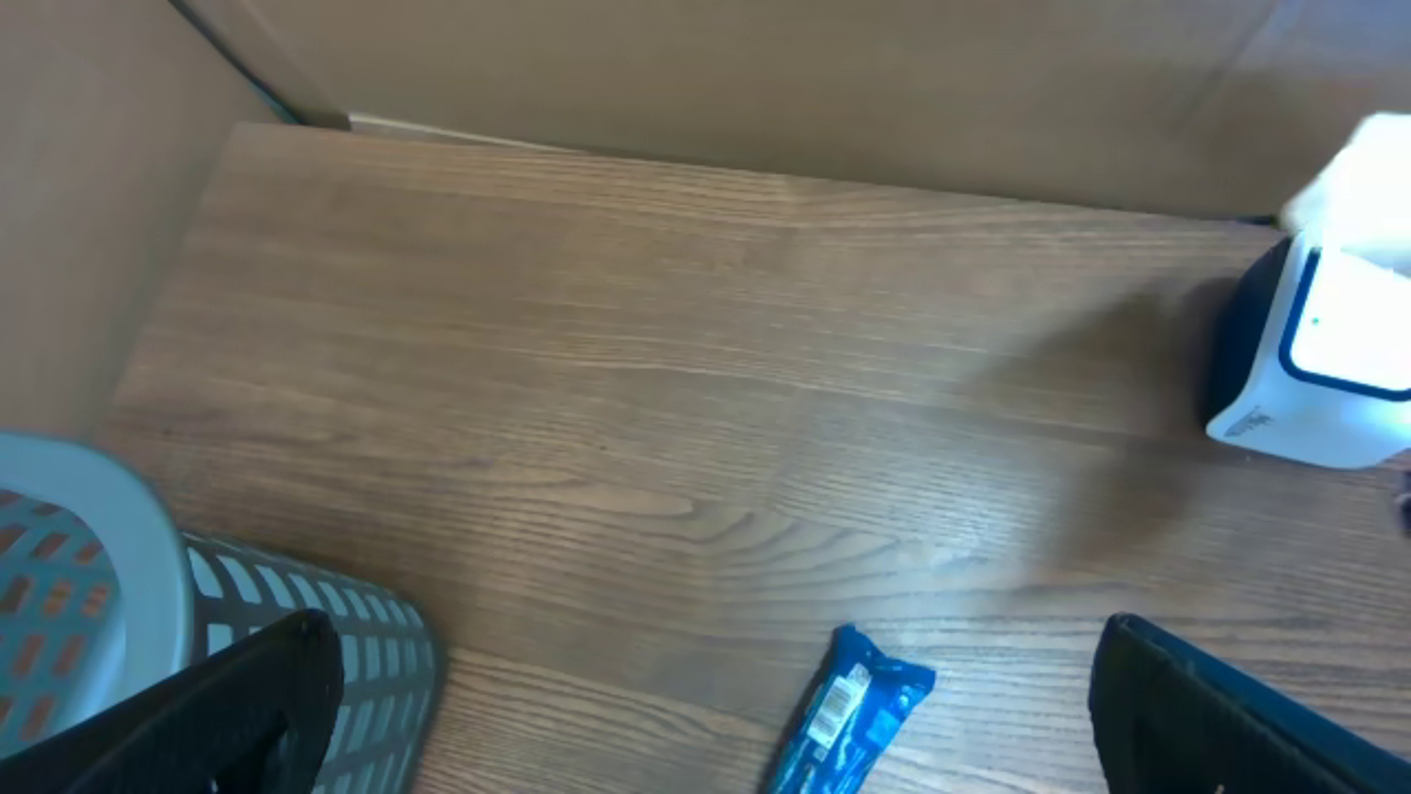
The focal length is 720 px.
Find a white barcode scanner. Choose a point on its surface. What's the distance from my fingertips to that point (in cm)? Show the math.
Where the fingertips would meet: at (701, 653), depth ≈ 9.5 cm
White barcode scanner: at (1310, 362), depth ≈ 39.0 cm
Forward = object depth - fingertip depth = 39.0 - 9.5 = 29.5 cm
Right of the fingertips ≈ 33.2 cm
Down from the fingertips ≈ -5.4 cm
Total distance = √(forward² + right² + down²) = √(29.5² + 33.2² + (-5.4)²) = 44.7 cm
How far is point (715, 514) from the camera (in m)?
0.474
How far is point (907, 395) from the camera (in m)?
0.483
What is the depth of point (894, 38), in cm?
42.2
